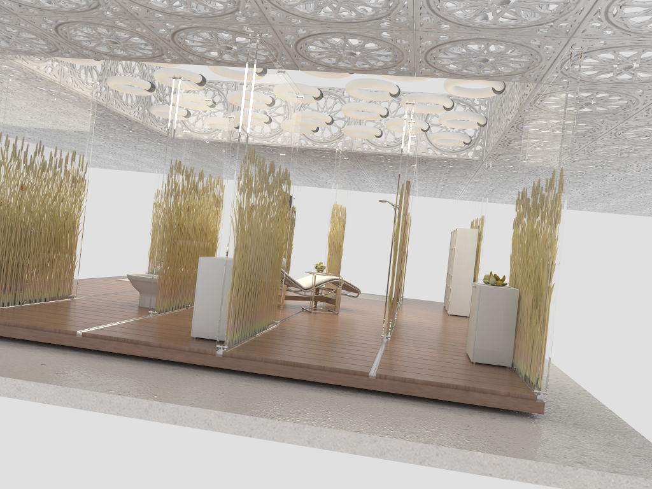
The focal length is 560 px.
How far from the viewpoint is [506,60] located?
5134 millimetres

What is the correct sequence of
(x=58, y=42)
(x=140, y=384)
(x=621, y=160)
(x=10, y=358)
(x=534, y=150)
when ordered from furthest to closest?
(x=621, y=160) → (x=58, y=42) → (x=534, y=150) → (x=10, y=358) → (x=140, y=384)

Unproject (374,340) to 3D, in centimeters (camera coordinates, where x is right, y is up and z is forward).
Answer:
(51, -101, 594)

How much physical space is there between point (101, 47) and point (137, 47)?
0.84 meters

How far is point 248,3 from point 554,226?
293 cm

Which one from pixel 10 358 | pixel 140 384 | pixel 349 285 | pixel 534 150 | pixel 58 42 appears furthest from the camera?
pixel 349 285

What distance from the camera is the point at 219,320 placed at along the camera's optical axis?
4.63 metres

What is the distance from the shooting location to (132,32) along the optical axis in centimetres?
544

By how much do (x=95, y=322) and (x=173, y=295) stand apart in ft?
4.11

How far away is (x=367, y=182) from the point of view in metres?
15.5

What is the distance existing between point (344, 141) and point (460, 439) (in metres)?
8.07

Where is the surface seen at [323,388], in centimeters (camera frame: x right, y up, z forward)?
(-2, -112, 440)

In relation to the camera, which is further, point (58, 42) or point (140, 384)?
point (58, 42)

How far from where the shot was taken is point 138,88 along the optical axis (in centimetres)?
886

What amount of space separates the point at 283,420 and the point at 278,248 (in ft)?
8.85

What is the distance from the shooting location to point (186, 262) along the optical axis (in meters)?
6.76

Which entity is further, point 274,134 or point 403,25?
point 274,134

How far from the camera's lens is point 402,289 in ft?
34.2

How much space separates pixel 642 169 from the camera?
31.4ft

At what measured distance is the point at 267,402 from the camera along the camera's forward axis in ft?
12.7

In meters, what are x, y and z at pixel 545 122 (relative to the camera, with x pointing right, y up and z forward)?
(1.87, 1.04, 4.81)

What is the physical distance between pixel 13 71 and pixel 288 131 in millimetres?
2672

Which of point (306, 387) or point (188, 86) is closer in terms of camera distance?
point (306, 387)
